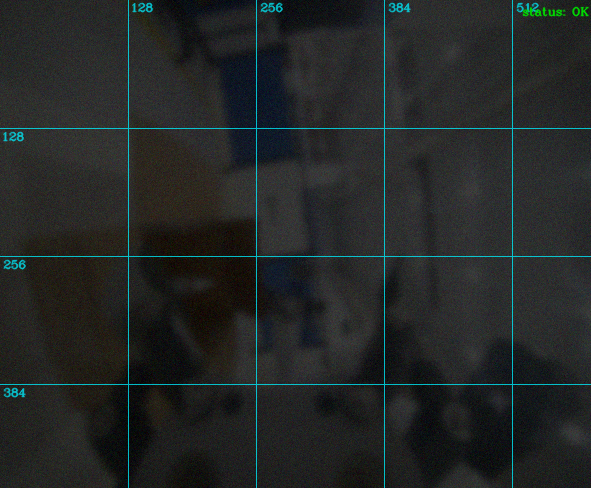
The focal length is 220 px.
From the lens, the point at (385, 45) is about 170.0 inches away.
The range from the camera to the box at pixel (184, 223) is 13.0 inches.
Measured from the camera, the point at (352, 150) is 246.9 inches away.
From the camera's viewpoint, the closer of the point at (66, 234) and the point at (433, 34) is the point at (66, 234).
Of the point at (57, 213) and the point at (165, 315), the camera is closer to the point at (165, 315).
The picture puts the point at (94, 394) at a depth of 10.2 inches.
